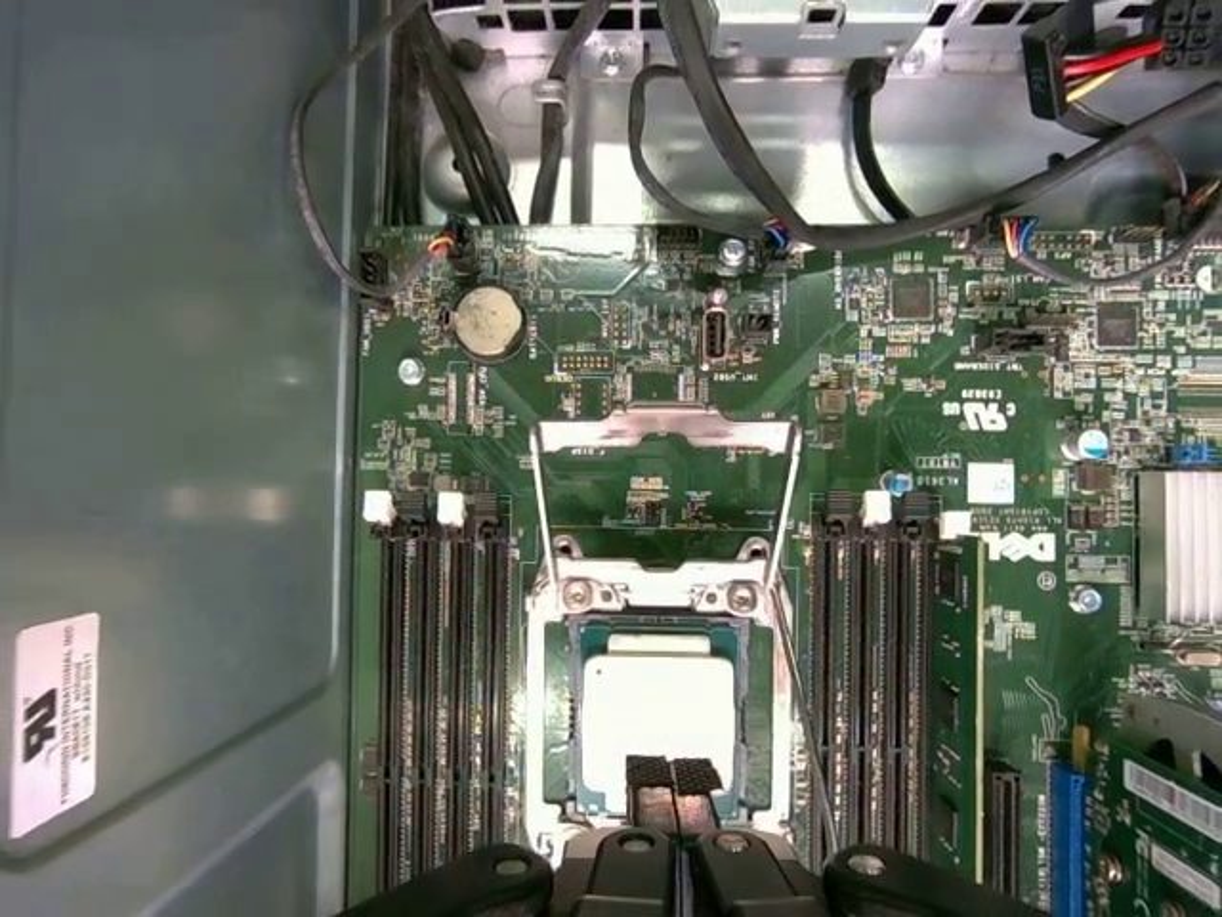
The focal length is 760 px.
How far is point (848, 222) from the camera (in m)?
0.23
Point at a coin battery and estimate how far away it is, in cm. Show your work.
Position in the image: (487, 321)
Edge pixels: (466, 290), (510, 355)
Size in pixels = sqrt((510 - 466)^2 + (355 - 290)^2) = 78 px
Real size: about 2.3 cm
Depth = focal length * real size / size in pixels = 760 * 2.3 / 78 = 22.4 cm
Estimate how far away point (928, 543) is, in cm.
20.7
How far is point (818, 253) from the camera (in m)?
0.22
